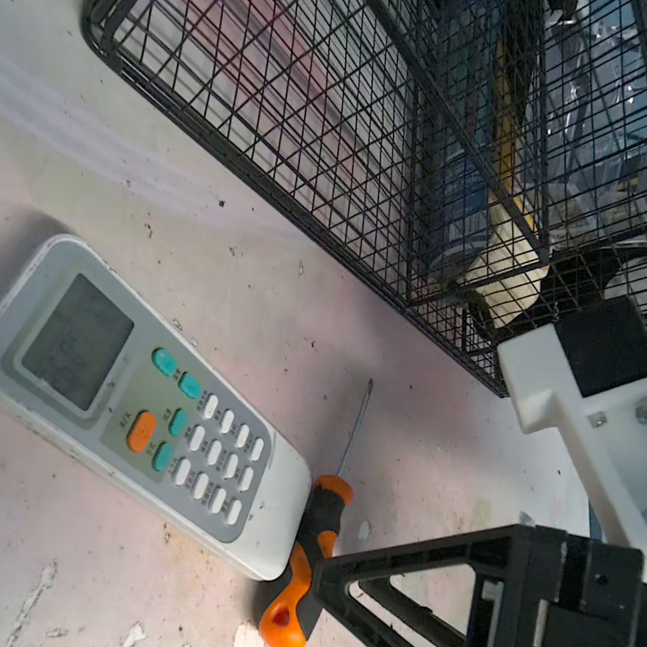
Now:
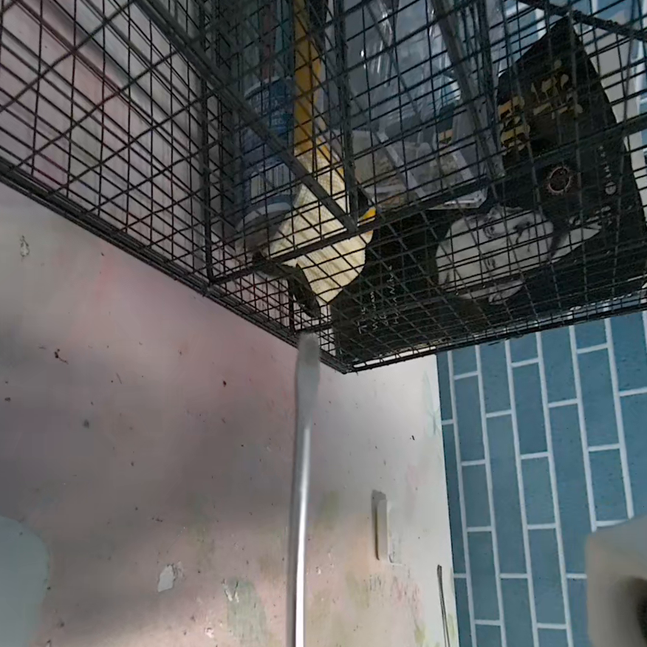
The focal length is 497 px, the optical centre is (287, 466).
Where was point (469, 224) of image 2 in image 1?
[646, 259]
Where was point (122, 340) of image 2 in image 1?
[349, 341]
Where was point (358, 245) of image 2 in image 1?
[543, 274]
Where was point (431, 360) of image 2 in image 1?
hidden
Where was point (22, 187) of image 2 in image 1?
[304, 228]
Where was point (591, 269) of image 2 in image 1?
out of view
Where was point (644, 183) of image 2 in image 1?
out of view
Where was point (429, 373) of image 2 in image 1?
hidden
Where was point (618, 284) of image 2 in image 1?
out of view
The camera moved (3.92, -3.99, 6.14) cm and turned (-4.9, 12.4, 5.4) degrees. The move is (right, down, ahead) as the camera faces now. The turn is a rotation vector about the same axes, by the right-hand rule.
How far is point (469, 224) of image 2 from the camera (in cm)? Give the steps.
Match in image 1: (646, 259)
Lens distortion: small, but non-square pixels can throw off triangulation
Depth by eye ≈ 33.6 cm
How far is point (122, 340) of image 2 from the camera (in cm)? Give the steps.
Match in image 1: (349, 341)
Lens distortion: small, but non-square pixels can throw off triangulation
Depth by eye ≈ 21.7 cm
